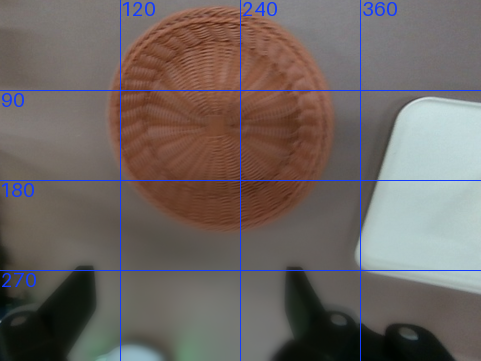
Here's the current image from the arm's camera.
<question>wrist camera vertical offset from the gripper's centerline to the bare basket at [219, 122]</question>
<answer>Nudge it 6.6 cm up.</answer>
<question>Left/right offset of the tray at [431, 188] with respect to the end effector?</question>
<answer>Something like 30.9 cm to the right.</answer>
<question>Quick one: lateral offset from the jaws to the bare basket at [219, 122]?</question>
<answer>That's 1.7 cm to the right.</answer>
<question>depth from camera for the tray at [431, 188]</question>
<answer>About 44.1 cm.</answer>
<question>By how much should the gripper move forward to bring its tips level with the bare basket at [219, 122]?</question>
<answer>Around 30.3 cm forward.</answer>
